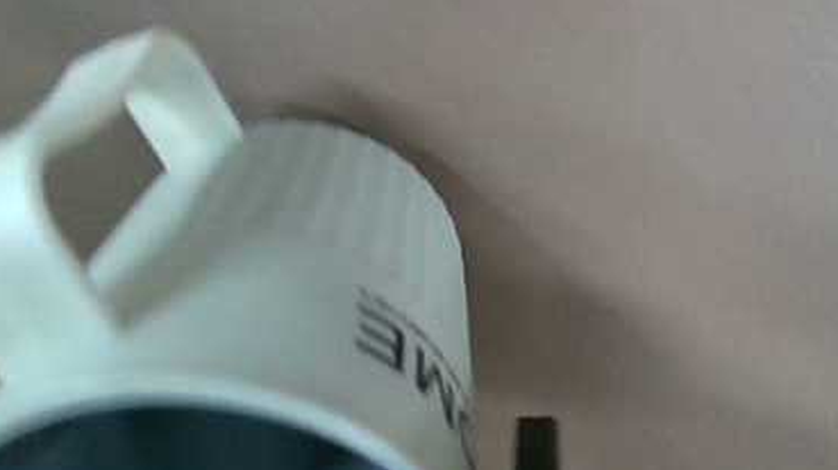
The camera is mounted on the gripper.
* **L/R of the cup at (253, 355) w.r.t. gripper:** left
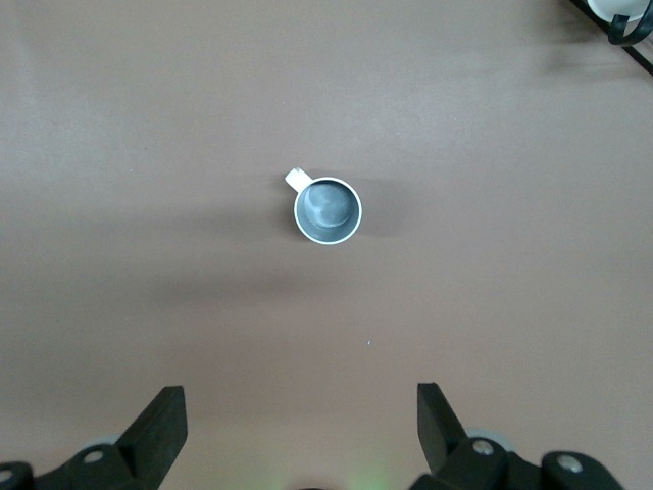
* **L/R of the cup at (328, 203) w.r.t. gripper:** right
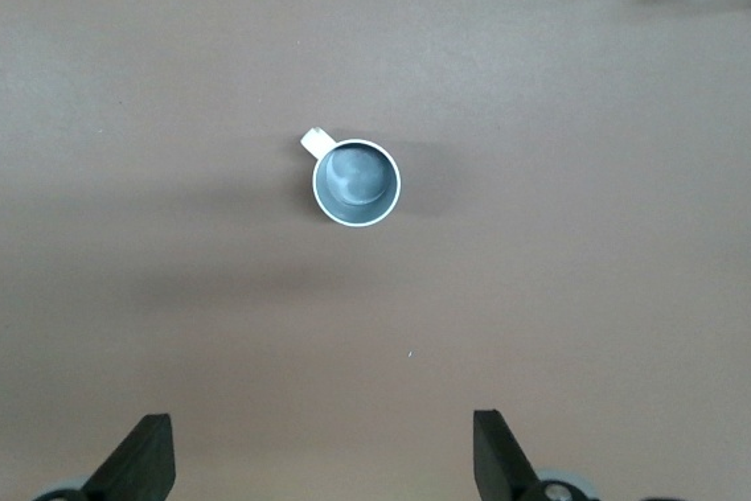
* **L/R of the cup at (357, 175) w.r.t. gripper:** right
